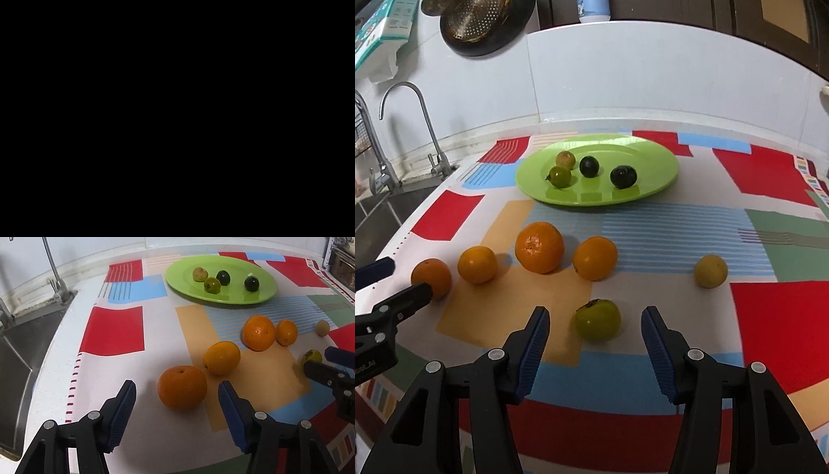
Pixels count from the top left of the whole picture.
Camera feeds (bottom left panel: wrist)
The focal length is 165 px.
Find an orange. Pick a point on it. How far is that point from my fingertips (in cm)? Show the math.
Where the fingertips would meet: pixel (176, 383), depth ~ 13.1 cm
Orange: pixel (182, 390), depth ~ 12.0 cm
Forward = object depth - fingertip depth = 12.0 - 13.1 = -1.1 cm
Right of the fingertips ~ 0.4 cm
Down from the fingertips ~ 0.2 cm
Distance = sqrt(forward**2 + right**2 + down**2) = sqrt((-1.1)**2 + 0.4**2 + 0.2**2) = 1.2 cm
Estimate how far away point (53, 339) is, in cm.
21.9
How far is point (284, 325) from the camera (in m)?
0.172
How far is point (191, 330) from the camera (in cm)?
20.8
